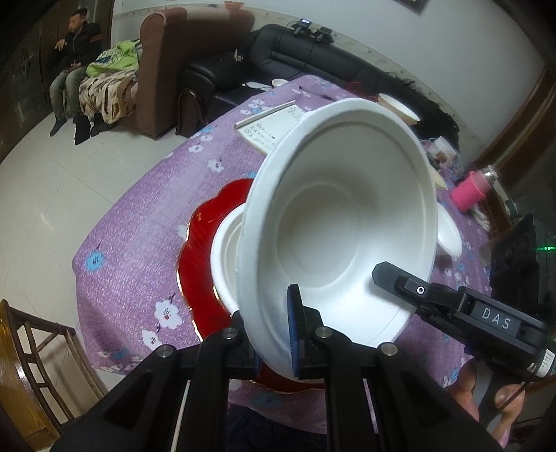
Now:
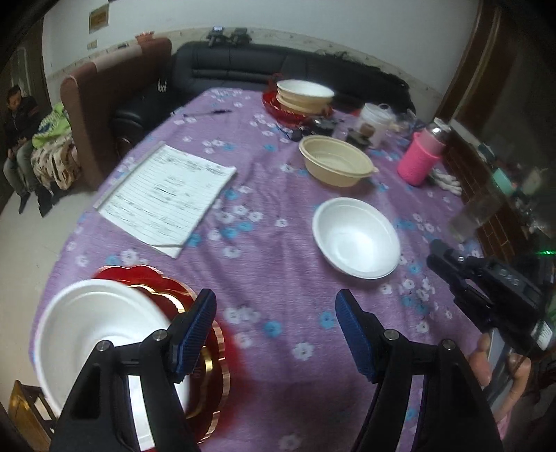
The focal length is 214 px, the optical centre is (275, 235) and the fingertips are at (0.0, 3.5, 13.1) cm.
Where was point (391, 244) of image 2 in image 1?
[456, 242]
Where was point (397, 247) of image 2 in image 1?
[460, 246]
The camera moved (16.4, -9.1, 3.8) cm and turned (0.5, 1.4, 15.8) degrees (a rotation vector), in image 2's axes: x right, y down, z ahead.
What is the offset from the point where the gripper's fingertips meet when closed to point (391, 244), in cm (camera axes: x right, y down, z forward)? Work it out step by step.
Match in image 1: (456, 242)
Lens distortion: too large to triangulate
Depth ≈ 27.2 cm
Right of the camera ≈ 16.3 cm
Down from the camera ≈ 1.4 cm
Offset = (right, down, depth) - fingertips = (16.3, 1.4, 27.2) - (0.0, 3.5, 13.1) = (16.3, -2.1, 14.1) cm
Would closing now pinch that exact spot? no
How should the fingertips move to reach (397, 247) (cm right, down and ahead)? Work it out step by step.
Match in image 1: (460, 246)
Lens distortion: too large to triangulate
Depth ≈ 26.3 cm
Right of the camera ≈ 16.9 cm
Down from the camera ≈ 1.7 cm
Offset = (right, down, depth) - fingertips = (16.9, 1.7, 26.3) - (0.0, 3.5, 13.1) = (16.9, -1.8, 13.2) cm
Would closing now pinch that exact spot? no
